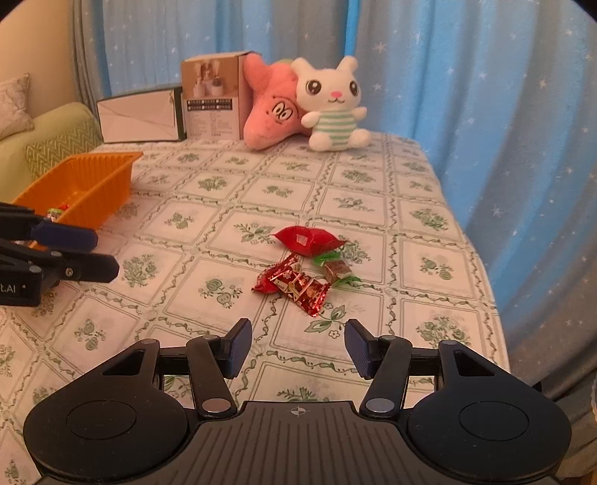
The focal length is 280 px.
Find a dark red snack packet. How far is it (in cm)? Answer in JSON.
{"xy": [308, 241], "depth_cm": 26.5}
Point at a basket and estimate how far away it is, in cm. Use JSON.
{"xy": [90, 194], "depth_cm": 25.9}
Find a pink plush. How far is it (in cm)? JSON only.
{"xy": [274, 118], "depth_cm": 46.8}
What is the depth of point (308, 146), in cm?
50.3
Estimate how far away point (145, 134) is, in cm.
53.4
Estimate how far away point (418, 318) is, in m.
0.226
